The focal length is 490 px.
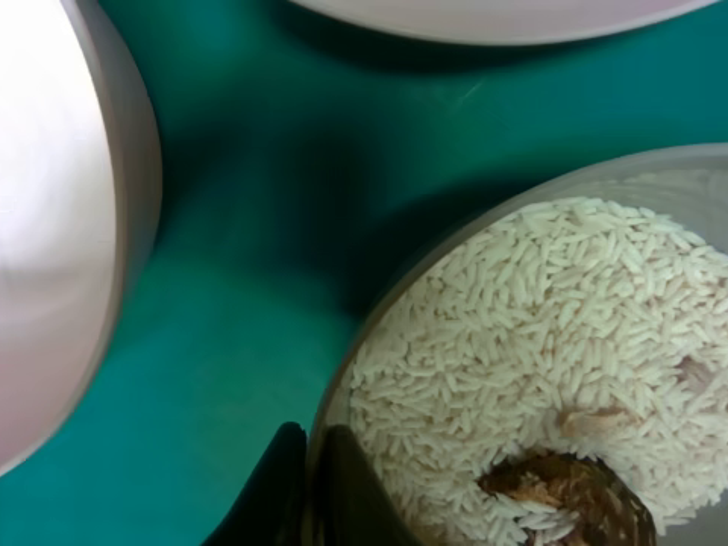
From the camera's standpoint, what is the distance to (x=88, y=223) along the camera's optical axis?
110 mm

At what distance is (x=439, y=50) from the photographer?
0.348 feet

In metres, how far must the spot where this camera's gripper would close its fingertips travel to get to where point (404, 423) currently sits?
0.030

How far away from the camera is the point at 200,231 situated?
0.115 m

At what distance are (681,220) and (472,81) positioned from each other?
55mm

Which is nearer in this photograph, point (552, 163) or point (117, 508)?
point (552, 163)

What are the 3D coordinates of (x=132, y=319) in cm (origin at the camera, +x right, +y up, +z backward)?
(-5.9, -1.2, -12.0)

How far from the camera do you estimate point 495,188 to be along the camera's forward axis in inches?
4.52

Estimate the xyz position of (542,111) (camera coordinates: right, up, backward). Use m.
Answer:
(0.038, 0.035, -0.110)

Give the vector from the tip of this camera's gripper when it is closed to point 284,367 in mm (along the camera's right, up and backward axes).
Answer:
(-10, 10, -31)

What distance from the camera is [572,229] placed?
4.44 inches

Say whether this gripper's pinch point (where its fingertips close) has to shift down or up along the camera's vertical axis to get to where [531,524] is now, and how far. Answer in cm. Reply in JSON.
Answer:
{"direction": "down", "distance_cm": 2.5}

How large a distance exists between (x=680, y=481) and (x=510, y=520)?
0.137ft

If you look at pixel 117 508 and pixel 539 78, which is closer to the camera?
pixel 539 78

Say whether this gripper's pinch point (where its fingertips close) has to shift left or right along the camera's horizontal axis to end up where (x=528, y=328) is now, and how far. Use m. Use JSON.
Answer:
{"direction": "right", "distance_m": 0.047}

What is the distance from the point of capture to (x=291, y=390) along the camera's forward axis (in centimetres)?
12.7

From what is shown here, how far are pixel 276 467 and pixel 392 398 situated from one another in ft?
0.154

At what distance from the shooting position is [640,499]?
12.5cm

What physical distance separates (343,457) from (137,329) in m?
0.071

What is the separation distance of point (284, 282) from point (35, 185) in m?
0.062

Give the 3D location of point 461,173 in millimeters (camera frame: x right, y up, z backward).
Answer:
(22, 22, -113)

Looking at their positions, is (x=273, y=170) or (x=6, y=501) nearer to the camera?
(x=273, y=170)

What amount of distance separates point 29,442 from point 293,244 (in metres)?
0.066

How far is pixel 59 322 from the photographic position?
0.109 metres

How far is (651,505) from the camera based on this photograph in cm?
12.6
